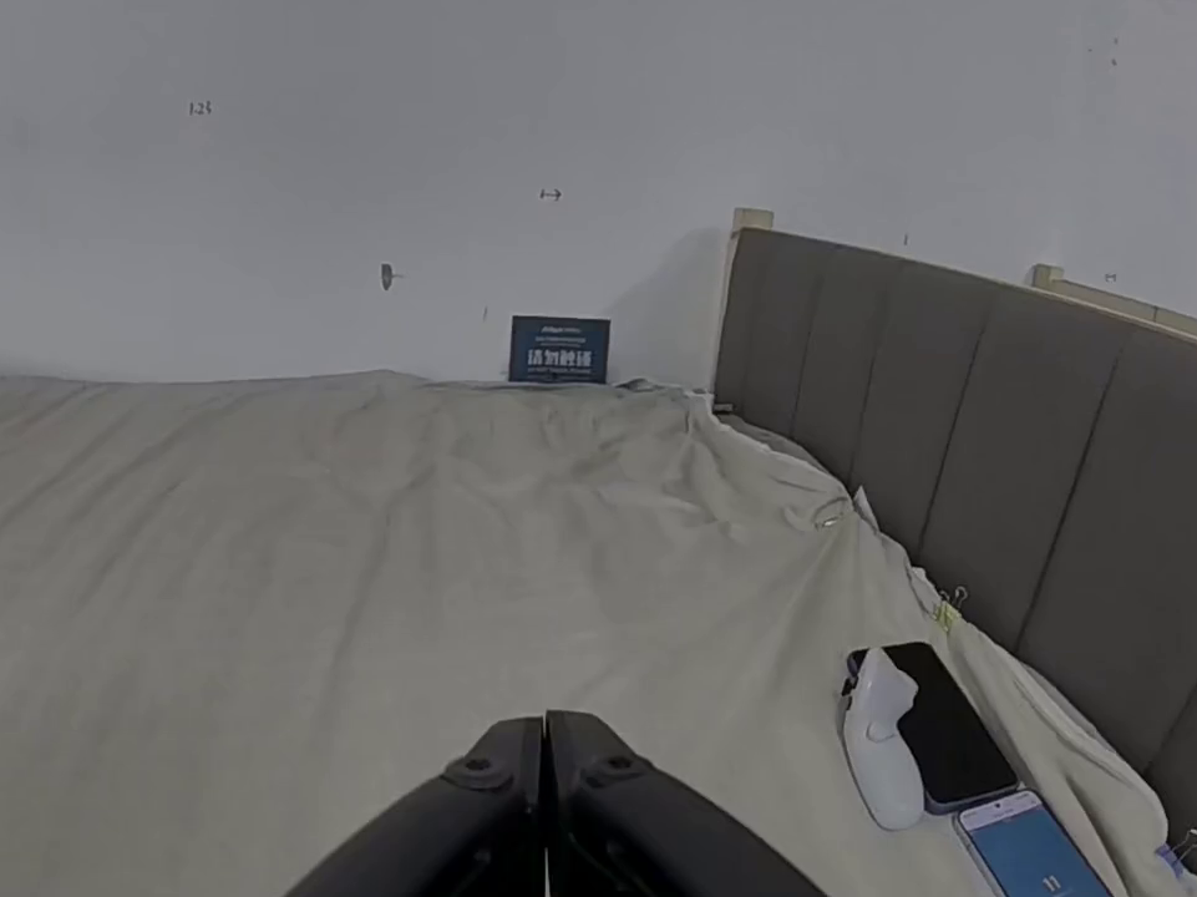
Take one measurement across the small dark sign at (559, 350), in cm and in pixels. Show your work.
Physical span ~ 17.6 cm
Endpoints: (510, 349), (608, 352)
Span in the image = sqrt((608 - 510)**2 + (352 - 349)**2) = 98 px
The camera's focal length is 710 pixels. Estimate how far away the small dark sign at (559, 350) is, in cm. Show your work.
Distance from the camera = focal length * physical span / span in the image = 710 * 17.6 / 98 = 127.5 cm
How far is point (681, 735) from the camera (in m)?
0.439
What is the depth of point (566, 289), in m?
1.235
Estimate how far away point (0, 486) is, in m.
0.640
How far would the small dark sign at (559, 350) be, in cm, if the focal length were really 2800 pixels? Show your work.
Distance from the camera = focal length * physical span / span in the image = 2800 * 17.6 / 98 = 502.9 cm
